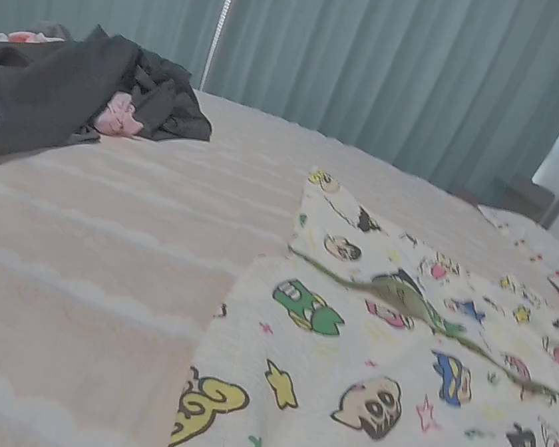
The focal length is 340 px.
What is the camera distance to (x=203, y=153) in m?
0.500

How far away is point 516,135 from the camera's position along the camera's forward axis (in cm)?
162.9

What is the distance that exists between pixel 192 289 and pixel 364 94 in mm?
1585

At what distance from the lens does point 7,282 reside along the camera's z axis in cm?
14.8

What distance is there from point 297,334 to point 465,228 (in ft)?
2.685

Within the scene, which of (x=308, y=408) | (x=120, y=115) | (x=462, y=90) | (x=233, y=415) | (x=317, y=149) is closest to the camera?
(x=233, y=415)

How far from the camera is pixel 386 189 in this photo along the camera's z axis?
799 mm

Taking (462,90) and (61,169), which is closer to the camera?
(61,169)

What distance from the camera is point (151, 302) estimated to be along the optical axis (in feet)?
0.583

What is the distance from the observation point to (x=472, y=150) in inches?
65.94

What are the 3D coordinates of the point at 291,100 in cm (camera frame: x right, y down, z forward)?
(6.2, -56.0, 161.6)

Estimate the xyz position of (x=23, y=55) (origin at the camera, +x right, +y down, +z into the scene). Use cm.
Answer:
(-26.9, -20.9, 32.4)

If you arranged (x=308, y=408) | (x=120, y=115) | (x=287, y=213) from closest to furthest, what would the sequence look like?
(x=308, y=408), (x=287, y=213), (x=120, y=115)

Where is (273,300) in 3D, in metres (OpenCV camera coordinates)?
(-0.003, 0.041, 0.187)

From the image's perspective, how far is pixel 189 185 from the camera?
366 millimetres

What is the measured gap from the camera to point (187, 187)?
35.8 centimetres

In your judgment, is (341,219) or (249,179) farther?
(249,179)

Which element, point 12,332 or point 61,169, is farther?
point 61,169

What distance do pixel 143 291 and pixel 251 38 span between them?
159.3 cm

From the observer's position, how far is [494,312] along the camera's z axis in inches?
14.75

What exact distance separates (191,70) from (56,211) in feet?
5.033

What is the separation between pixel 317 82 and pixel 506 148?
3.222ft

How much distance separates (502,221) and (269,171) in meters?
0.955
